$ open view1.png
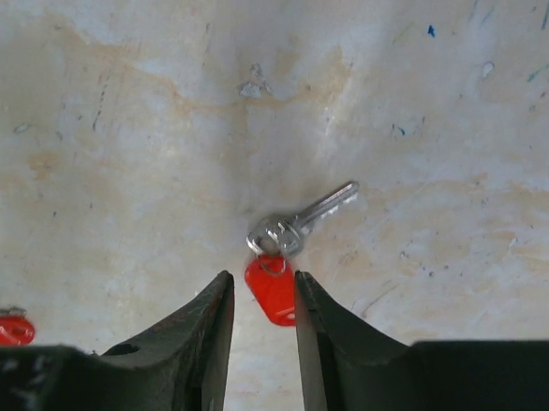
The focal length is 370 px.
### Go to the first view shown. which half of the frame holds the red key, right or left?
left

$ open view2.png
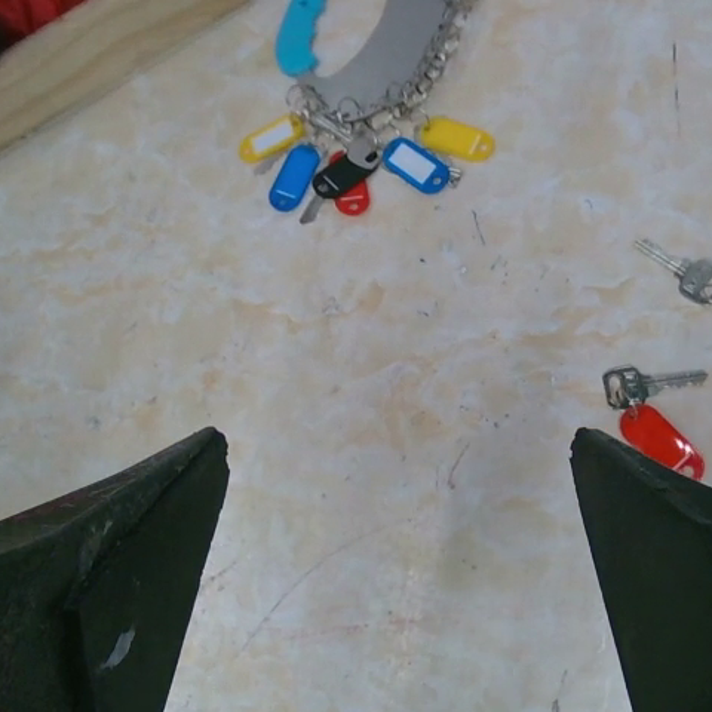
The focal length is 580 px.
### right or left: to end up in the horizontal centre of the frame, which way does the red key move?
left

